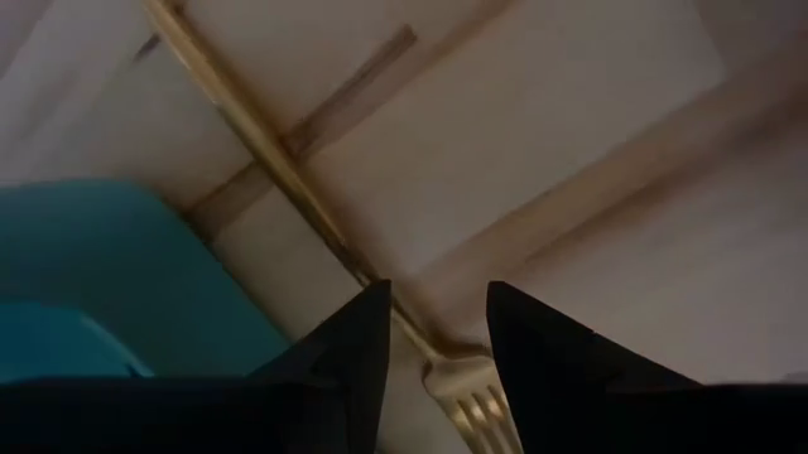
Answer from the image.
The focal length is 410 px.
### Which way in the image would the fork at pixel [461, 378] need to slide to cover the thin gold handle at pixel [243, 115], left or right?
Left.

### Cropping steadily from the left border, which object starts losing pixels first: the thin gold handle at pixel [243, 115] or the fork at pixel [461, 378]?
The thin gold handle.

